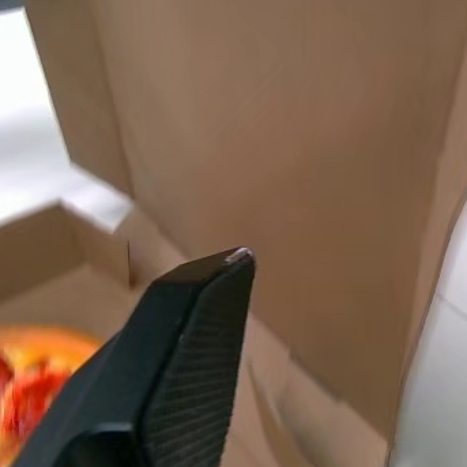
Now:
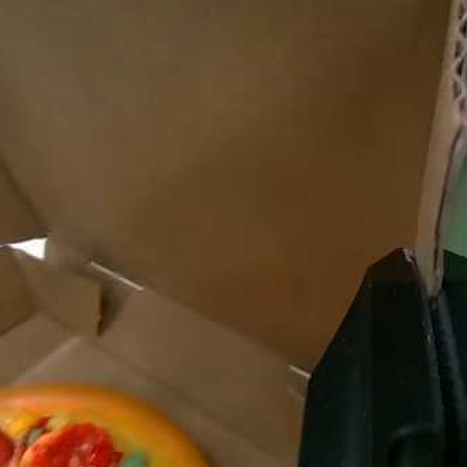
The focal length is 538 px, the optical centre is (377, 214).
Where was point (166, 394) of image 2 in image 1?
hidden
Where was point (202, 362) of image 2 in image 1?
hidden
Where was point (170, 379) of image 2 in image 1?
hidden
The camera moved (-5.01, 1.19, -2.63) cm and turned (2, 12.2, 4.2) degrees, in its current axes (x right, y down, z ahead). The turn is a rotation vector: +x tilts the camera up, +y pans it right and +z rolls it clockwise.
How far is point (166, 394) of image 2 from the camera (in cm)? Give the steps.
Match in image 1: hidden, so can't triangulate
Depth ≈ 24.9 cm
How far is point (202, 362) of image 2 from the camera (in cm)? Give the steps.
Match in image 1: hidden, so can't triangulate
Depth ≈ 24.6 cm
